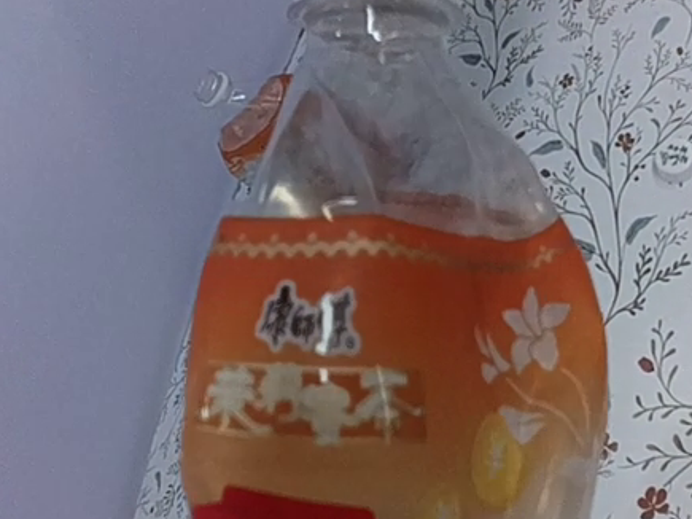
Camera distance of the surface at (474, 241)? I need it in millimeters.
65 mm
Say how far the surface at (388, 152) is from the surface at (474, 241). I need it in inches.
0.6 in
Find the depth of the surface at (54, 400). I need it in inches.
22.5 in
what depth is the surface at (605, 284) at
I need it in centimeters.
32.2 cm
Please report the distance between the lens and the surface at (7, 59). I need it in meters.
0.537 m
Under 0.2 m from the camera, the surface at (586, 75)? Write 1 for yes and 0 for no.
0
